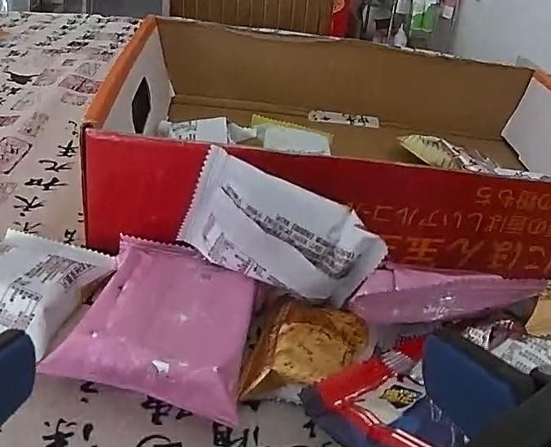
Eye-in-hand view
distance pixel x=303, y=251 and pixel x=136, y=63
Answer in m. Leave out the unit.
0.184

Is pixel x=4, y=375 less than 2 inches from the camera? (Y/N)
N

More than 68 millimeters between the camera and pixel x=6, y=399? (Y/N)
Y

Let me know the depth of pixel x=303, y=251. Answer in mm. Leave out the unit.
229

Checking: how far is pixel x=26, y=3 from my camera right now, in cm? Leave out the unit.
308.7

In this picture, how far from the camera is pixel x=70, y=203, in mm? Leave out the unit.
321

